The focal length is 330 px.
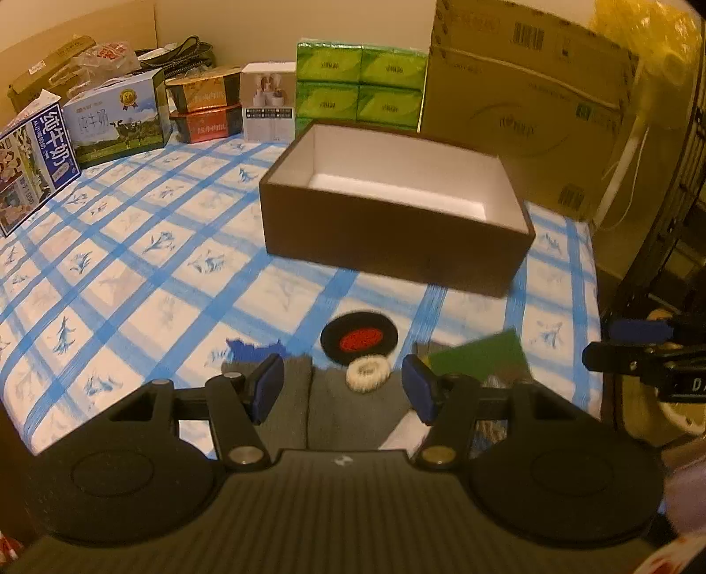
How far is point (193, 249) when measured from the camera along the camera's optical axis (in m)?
0.459

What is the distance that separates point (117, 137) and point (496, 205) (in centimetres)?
89.5

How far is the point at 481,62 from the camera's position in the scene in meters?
0.472

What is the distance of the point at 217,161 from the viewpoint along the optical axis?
65.5cm

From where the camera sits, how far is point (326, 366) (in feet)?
1.143

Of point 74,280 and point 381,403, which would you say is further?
point 74,280

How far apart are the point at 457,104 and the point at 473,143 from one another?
0.287 ft

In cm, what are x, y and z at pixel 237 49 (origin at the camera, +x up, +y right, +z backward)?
(104.3, -47.7, -116.3)

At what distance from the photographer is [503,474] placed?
5.0 centimetres

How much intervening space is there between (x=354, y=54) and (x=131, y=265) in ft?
1.841

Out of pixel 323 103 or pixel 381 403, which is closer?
pixel 381 403

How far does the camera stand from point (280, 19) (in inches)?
39.67

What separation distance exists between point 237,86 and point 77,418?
2.457 feet

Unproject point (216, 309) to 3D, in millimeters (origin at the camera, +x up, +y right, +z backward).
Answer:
(-36, -159, -390)

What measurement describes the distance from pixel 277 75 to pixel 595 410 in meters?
0.823

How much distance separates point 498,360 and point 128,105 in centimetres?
91.7

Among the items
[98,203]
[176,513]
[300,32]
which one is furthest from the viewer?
[300,32]

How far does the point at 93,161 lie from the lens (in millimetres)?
660

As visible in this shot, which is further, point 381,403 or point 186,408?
point 381,403

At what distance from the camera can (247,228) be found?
1.639ft

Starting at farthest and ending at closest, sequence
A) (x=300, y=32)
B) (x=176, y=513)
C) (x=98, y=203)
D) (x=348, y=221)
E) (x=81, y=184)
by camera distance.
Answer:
1. (x=300, y=32)
2. (x=81, y=184)
3. (x=98, y=203)
4. (x=348, y=221)
5. (x=176, y=513)

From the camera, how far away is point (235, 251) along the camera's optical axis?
18.19 inches

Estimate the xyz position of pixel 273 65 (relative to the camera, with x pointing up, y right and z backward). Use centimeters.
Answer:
(49.2, -15.9, -62.6)
